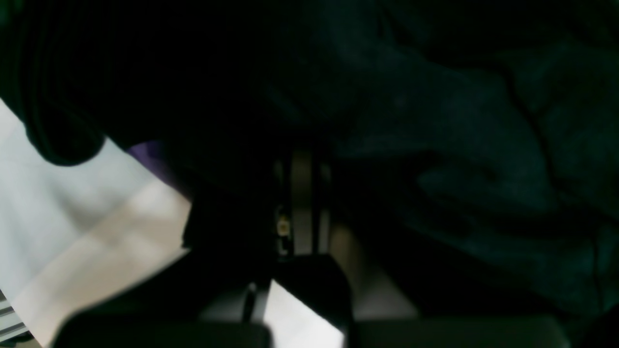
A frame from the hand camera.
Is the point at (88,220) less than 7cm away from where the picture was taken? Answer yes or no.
no
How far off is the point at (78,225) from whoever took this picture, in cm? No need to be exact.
I'd say 15cm.
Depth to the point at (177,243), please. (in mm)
Estimated at 143mm.
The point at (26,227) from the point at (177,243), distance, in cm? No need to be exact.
Around 10cm.
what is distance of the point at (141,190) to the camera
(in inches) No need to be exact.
About 6in.
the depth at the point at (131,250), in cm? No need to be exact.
Approximately 15cm.
